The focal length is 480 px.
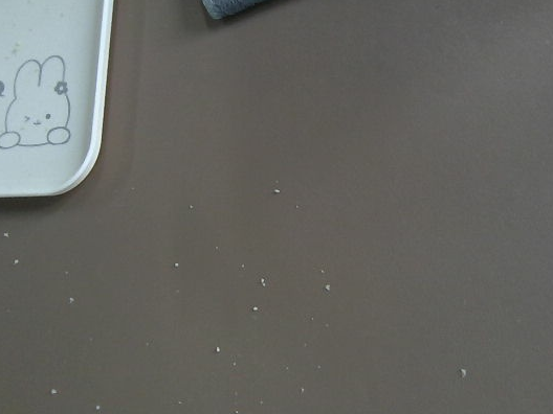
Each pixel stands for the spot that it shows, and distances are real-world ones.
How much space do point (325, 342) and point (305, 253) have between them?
47 millimetres

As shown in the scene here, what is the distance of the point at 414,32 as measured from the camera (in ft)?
0.855

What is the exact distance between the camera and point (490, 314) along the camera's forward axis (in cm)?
22.6

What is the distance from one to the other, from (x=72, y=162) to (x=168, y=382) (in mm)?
151

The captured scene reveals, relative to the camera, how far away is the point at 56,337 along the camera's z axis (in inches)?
11.89

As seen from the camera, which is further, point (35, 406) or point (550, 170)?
point (35, 406)

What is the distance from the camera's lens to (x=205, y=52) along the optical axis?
301 mm

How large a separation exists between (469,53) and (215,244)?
0.172 metres

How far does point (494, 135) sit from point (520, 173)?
0.023 m

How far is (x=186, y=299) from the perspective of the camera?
278 millimetres

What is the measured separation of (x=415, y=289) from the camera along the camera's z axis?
23.9cm

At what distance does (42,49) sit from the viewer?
1.124 feet

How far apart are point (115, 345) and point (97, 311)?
24 millimetres

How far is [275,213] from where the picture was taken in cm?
26.9

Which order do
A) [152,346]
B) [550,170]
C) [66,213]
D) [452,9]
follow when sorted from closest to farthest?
[550,170], [452,9], [152,346], [66,213]

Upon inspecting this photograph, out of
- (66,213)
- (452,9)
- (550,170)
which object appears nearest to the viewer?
(550,170)

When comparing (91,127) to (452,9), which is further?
(91,127)

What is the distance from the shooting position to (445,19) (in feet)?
0.841

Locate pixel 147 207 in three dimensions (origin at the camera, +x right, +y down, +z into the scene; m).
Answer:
(-0.078, 0.000, 0.296)

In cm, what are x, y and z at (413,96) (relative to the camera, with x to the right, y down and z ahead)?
(7.3, -5.9, 25.5)

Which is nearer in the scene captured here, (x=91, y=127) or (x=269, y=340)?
(x=269, y=340)

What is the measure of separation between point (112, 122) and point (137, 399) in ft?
0.557

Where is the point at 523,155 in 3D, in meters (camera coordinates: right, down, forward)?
(0.121, -0.025, 0.233)
